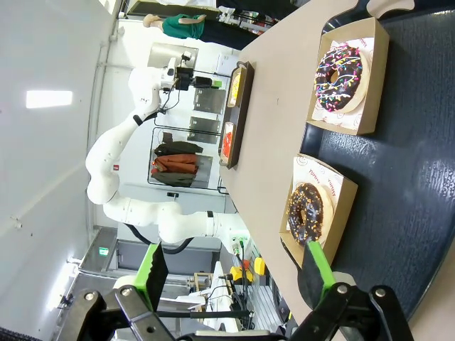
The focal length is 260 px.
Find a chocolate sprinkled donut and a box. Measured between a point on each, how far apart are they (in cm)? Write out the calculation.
Chocolate sprinkled donut: pixel (306, 200), depth: about 34.9 cm
Box: pixel (367, 28), depth: about 24.3 cm
Offset across the image: about 22.2 cm
Depth offset = 34.9 - 24.3 = 10.6 cm
Distance = sqrt(offset across the image^2 + depth offset^2) = sqrt(22.2^2 + 10.6^2) = 24.6 cm
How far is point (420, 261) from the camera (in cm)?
18.2
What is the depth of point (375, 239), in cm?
24.8
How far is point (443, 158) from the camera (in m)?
0.171
